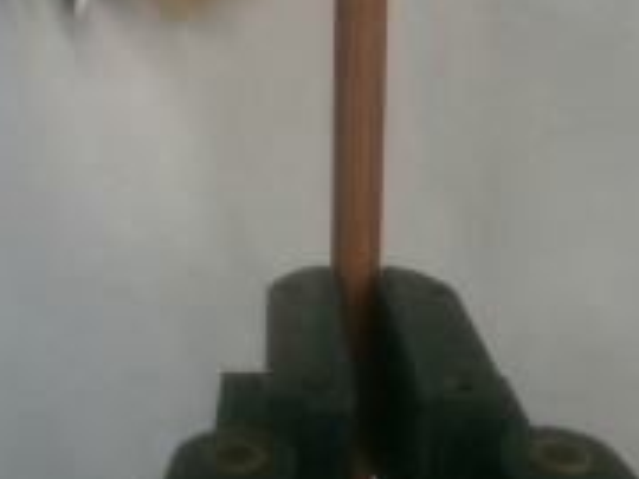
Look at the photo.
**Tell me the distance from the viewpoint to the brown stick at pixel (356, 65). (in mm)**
approximately 87 mm

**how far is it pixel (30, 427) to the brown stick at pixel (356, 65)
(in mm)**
approximately 101 mm

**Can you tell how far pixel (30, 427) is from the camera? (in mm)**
approximately 146 mm

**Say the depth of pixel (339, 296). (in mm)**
approximately 89 mm

